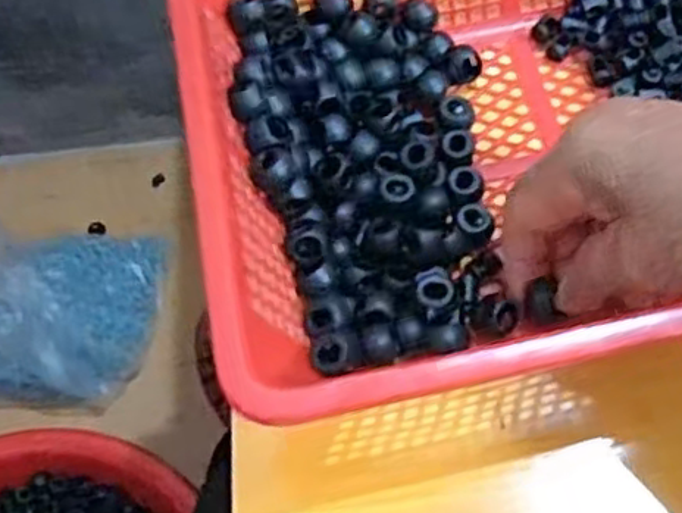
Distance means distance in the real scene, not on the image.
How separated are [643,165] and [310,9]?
18.8cm

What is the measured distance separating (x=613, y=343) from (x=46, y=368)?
2.176 feet

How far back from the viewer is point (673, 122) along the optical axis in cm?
27.7

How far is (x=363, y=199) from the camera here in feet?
1.221

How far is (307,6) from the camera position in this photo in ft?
1.319

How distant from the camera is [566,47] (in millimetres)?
408

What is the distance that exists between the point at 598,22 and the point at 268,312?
8.43 inches

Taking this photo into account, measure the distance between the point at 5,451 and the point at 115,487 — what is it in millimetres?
98

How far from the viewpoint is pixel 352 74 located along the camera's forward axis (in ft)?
1.267

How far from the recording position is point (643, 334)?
28.1 centimetres

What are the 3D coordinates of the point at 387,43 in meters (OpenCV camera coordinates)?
(0.021, -0.095, 0.392)

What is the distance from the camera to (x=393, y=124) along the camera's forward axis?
0.379 m

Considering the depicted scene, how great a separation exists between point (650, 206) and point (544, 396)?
10.1 centimetres

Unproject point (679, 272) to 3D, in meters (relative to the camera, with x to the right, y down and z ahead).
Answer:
(0.108, 0.005, 0.277)

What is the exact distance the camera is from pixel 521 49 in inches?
16.32

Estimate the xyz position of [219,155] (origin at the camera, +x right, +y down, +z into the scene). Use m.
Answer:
(-0.042, -0.036, 0.317)

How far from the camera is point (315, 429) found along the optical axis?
34.7 centimetres

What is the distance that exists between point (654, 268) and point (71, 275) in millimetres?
706
